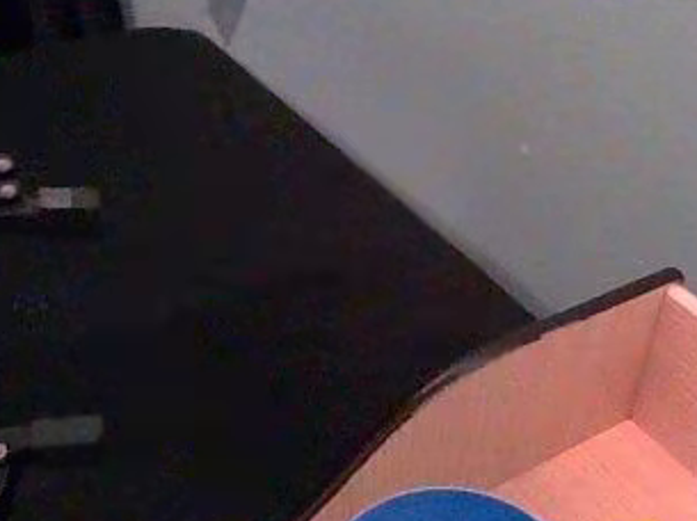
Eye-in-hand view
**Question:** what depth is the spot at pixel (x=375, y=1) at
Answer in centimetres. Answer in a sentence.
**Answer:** The range from the camera to the spot at pixel (x=375, y=1) is 52 centimetres.

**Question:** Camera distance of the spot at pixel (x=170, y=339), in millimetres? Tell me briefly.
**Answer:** The spot at pixel (x=170, y=339) sits 455 millimetres from the camera.

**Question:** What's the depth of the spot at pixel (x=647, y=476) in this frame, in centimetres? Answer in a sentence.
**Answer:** In this image, the depth of the spot at pixel (x=647, y=476) is roughly 27 centimetres.

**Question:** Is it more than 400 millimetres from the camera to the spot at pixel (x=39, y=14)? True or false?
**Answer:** true

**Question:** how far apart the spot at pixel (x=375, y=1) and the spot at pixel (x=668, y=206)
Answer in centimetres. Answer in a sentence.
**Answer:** The spot at pixel (x=668, y=206) lies at a distance from the spot at pixel (x=375, y=1) of about 23 centimetres.

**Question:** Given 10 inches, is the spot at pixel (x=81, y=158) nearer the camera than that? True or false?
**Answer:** false

